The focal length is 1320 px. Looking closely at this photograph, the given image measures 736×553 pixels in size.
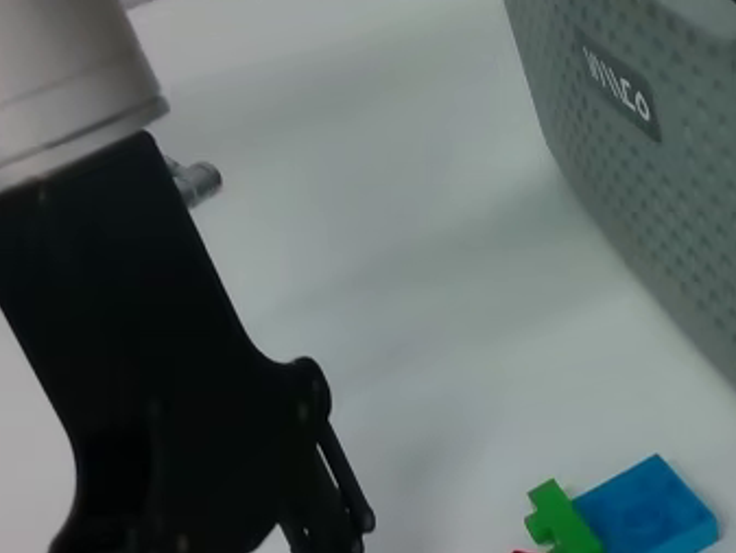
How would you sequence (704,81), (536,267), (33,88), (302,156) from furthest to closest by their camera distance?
(302,156)
(536,267)
(704,81)
(33,88)

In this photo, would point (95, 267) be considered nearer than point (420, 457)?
Yes

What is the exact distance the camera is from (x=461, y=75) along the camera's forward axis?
620 mm

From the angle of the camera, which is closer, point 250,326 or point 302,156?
point 250,326

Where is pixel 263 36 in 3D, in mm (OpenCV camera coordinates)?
(-56, -129, 717)

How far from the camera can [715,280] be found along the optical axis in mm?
373

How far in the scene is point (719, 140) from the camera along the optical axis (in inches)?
12.83

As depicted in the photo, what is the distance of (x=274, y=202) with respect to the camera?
1.924 feet

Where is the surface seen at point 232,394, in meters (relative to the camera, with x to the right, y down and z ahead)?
(-0.031, 0.027, 0.307)

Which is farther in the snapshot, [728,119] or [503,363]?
[503,363]

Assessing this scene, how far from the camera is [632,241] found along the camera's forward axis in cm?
43.9

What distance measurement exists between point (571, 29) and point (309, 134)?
0.777 ft

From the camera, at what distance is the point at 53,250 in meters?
0.283

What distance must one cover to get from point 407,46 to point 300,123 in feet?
0.234

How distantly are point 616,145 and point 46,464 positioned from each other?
0.781 ft

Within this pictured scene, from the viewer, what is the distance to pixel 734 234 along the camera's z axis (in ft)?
1.128

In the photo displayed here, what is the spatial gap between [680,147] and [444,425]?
13.8 cm

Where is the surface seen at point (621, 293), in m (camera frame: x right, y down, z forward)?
(0.090, 0.006, 0.466)

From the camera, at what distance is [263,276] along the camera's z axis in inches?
21.45

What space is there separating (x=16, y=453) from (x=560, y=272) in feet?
0.693

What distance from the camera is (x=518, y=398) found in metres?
0.442

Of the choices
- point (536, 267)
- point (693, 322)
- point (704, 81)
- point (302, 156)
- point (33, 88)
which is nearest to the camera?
point (33, 88)

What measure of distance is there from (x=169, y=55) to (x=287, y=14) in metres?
0.067
